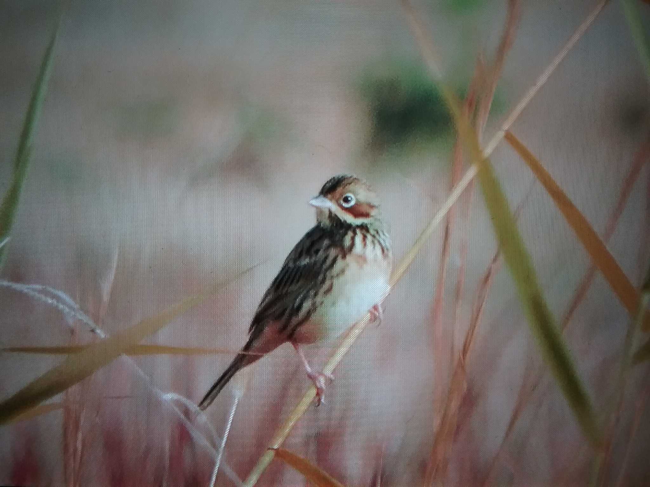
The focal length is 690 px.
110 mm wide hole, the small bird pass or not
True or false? True
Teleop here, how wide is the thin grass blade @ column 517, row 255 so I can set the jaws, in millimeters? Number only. 12
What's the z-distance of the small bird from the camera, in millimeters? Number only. 330
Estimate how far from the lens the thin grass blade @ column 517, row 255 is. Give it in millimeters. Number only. 339
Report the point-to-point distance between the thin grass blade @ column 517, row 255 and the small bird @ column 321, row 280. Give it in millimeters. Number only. 98
